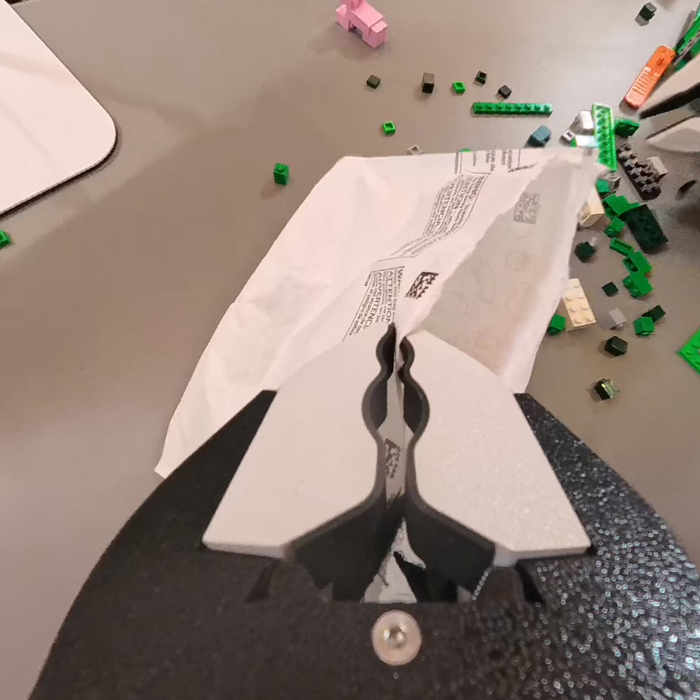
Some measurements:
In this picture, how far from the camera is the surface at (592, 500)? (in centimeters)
6.6 cm.
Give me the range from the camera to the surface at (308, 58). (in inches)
12.2 in.
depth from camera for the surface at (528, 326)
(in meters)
0.143 m.
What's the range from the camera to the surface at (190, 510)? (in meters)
0.072 m.
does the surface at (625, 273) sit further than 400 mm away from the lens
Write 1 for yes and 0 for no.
0
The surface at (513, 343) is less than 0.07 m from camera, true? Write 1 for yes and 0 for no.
0
